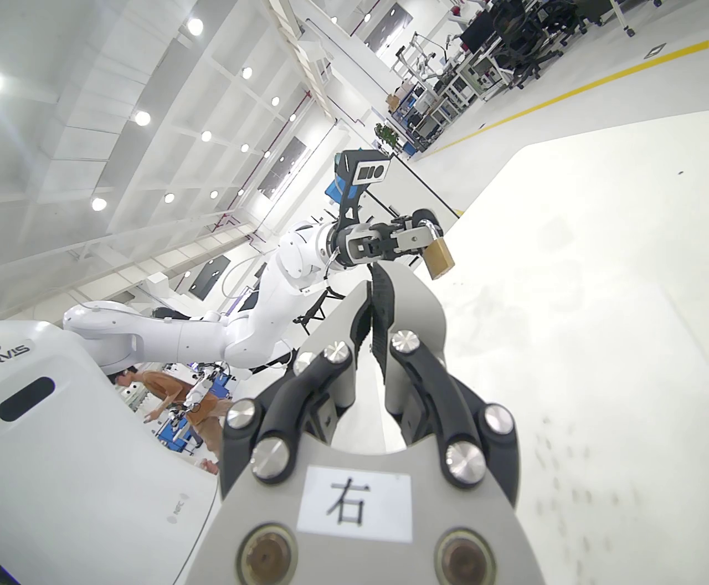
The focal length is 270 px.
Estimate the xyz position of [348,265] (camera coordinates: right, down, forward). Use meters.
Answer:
(-0.012, -0.019, 0.366)

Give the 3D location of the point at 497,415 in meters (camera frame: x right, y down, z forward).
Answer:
(0.036, 0.036, 0.068)

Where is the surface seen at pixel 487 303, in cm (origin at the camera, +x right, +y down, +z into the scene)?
(19.1, 3.5, 38.9)

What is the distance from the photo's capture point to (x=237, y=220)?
5.995 metres

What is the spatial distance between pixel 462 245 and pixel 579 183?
0.227 m

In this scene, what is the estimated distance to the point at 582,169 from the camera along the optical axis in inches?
15.20

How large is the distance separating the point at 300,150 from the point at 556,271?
6.415m

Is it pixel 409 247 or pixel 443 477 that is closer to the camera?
pixel 443 477

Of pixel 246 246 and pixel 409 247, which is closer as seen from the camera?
pixel 409 247

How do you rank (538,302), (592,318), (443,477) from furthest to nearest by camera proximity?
1. (538,302)
2. (592,318)
3. (443,477)

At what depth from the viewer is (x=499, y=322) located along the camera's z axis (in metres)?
0.347

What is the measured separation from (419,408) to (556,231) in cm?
39.5

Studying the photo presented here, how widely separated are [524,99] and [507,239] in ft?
12.490

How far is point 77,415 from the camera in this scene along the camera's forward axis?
30.9 cm

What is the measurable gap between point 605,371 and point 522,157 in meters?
0.525

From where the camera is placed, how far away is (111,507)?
0.277m

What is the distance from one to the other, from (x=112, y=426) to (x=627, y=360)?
602 millimetres

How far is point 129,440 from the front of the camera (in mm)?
352

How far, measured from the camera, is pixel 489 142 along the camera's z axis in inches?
123.69

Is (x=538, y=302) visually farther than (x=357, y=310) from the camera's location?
Yes

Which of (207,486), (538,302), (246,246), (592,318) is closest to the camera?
(592,318)

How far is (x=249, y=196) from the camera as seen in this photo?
5.939 meters

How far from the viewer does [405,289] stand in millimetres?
103
